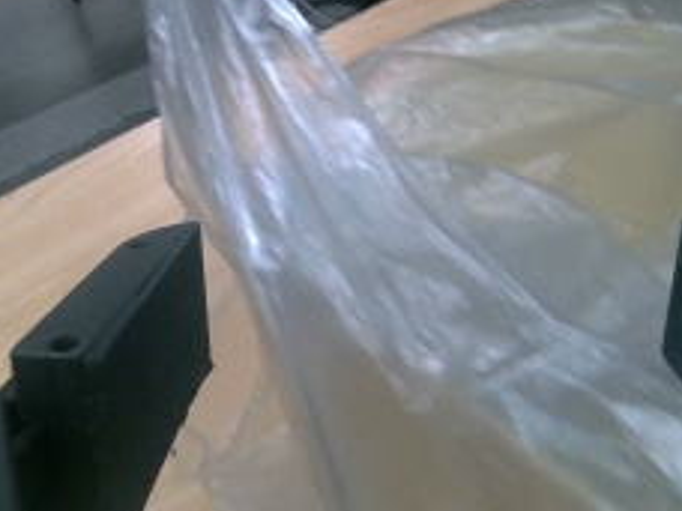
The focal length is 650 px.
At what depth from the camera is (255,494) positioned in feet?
0.86

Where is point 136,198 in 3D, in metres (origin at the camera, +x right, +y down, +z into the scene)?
(-0.123, -0.035, 0.396)

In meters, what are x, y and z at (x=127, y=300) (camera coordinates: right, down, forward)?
(-0.025, 0.005, 0.077)

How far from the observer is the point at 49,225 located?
0.39 meters

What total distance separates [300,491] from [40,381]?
209 millimetres

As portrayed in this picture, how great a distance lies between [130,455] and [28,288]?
310 mm

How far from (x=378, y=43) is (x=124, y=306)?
1.520ft

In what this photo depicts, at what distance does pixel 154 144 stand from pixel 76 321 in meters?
0.38

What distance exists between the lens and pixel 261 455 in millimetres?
272

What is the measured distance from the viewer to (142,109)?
60.80 inches

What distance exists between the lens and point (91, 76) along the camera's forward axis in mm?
1672

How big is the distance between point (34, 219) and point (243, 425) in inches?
7.86

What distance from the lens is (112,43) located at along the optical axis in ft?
5.85

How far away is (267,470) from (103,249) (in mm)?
169

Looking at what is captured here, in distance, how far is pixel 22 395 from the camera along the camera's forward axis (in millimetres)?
67

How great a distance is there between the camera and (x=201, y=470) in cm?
27.2

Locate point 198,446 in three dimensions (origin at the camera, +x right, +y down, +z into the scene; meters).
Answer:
(-0.059, 0.080, 0.278)

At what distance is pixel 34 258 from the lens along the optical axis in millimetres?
367
